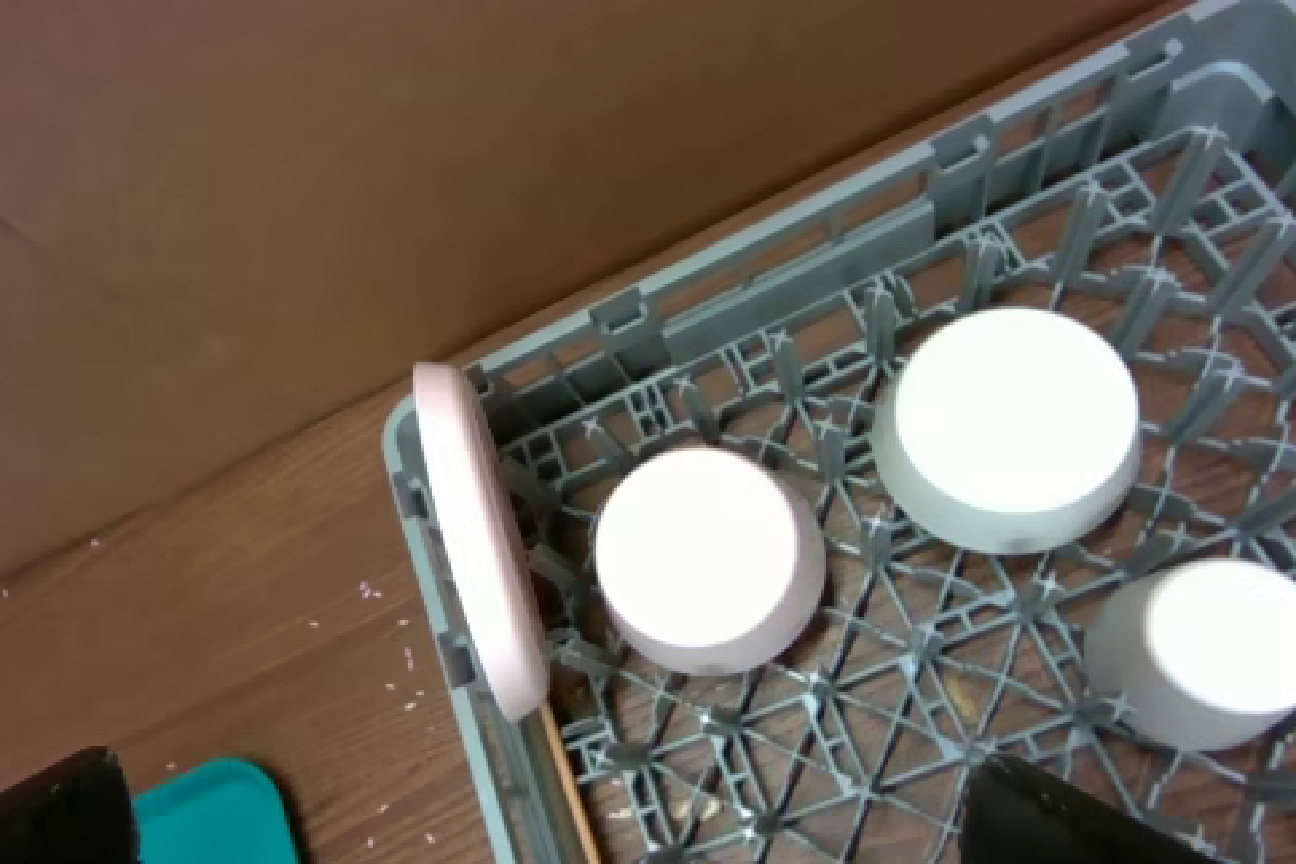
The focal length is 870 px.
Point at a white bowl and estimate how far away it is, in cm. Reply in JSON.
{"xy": [1002, 438], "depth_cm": 38.1}
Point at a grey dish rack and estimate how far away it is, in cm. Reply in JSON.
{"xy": [1171, 199], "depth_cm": 44.6}
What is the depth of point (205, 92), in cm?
37.0
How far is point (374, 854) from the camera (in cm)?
52.4
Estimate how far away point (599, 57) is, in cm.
41.6
